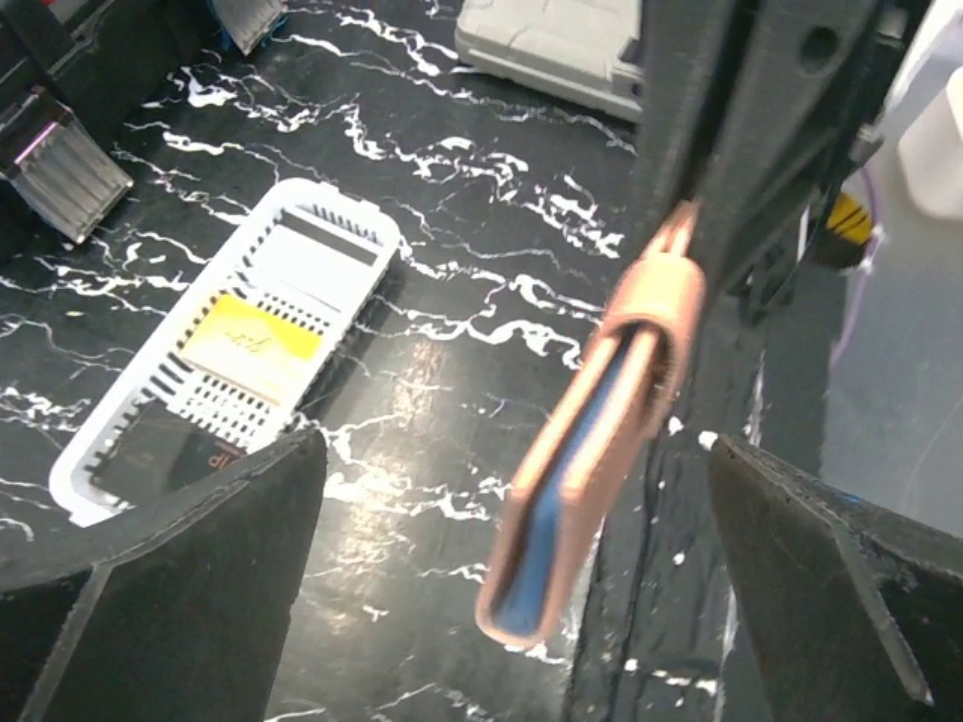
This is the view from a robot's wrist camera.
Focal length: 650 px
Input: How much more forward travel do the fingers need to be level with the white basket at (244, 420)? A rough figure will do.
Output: 18 cm
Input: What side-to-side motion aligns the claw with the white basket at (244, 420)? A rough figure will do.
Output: 19 cm left
